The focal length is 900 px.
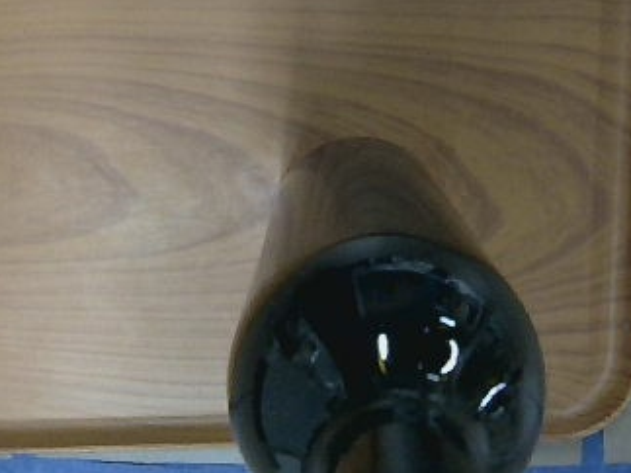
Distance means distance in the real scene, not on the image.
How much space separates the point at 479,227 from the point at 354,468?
0.716 ft

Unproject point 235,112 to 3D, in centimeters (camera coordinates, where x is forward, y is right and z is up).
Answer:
(36.0, -3.2, 4.9)

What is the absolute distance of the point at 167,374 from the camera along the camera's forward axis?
38.1 centimetres

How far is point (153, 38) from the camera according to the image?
354 millimetres

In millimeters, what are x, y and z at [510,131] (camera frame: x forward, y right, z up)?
(360, 79, 42)

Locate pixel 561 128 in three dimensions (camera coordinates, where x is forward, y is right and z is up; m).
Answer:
(0.360, 0.099, 0.044)

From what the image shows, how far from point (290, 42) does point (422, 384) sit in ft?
0.679

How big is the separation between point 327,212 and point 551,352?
17.7 centimetres

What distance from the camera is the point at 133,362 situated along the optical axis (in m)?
0.380

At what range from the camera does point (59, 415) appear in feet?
1.262

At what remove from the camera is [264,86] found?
0.358 metres

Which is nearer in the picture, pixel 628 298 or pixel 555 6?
pixel 555 6

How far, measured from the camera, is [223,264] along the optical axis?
37.2cm

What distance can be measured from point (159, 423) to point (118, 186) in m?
0.101

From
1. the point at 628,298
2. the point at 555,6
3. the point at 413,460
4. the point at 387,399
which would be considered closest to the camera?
the point at 413,460

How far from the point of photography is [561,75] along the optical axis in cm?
35.6

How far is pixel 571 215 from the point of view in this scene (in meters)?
0.367

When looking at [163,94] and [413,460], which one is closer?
[413,460]

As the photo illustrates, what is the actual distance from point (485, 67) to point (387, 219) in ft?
0.528

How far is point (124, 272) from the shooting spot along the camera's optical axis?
0.372 m

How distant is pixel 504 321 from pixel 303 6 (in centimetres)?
19.7

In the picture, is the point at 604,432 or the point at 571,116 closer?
the point at 571,116

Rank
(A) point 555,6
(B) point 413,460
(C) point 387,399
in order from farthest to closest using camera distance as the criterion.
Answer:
(A) point 555,6, (C) point 387,399, (B) point 413,460
